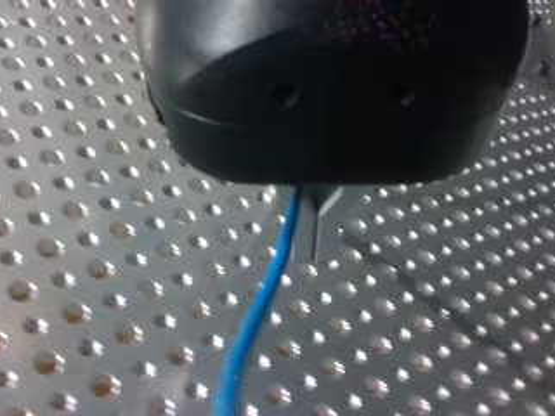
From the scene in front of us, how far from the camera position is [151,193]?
0.23m

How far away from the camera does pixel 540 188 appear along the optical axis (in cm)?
34.9

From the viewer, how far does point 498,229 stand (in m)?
0.31

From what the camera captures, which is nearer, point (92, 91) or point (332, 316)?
point (332, 316)

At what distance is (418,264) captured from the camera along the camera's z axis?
268 millimetres

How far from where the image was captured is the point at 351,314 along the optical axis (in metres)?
0.23

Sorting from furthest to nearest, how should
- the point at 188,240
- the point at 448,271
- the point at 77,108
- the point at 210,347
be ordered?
the point at 448,271, the point at 77,108, the point at 188,240, the point at 210,347

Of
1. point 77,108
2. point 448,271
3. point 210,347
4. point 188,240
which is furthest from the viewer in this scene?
point 448,271

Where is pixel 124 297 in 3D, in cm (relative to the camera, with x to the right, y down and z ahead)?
(-5.9, 3.4, 20.2)

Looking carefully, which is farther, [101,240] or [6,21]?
[6,21]

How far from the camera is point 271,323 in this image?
0.22 m

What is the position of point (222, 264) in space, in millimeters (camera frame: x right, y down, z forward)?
(-24, 24, 226)

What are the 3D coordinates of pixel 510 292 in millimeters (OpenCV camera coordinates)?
(124, 45, 280)

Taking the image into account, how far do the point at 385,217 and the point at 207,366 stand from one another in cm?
13.0

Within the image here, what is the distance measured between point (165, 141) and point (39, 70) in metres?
0.07

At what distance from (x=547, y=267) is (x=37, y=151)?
0.27 metres

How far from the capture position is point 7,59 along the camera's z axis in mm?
250

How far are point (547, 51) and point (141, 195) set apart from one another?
405 mm

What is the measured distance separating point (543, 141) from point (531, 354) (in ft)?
0.60

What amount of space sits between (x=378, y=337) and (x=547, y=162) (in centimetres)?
21.4

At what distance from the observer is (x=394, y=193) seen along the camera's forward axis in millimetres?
293

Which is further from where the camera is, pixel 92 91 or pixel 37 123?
pixel 92 91

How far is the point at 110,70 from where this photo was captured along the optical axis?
0.27 m
